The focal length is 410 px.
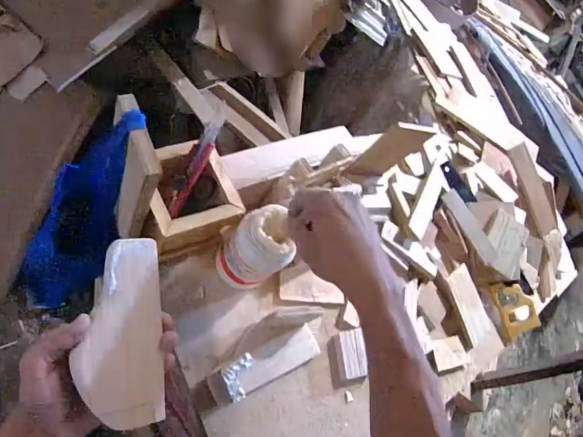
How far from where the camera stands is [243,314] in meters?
0.549

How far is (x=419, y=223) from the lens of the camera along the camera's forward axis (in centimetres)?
72.1

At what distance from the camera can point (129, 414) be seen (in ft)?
0.976

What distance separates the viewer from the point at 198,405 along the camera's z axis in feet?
1.570

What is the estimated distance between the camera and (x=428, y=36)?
1.137 metres

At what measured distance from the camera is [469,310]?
2.369ft

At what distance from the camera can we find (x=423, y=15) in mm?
1192

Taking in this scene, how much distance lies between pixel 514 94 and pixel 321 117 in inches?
46.08

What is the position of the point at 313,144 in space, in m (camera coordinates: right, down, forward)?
(0.036, -0.115, 0.634)

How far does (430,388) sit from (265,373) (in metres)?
0.264

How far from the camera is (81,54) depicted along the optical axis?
27.76 inches

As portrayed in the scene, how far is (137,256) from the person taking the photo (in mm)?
317

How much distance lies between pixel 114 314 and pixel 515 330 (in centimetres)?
84.5

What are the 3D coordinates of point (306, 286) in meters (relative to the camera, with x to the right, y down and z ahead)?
(0.023, 0.100, 0.606)

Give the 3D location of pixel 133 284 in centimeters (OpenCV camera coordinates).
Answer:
(-12.7, 5.3, 31.2)
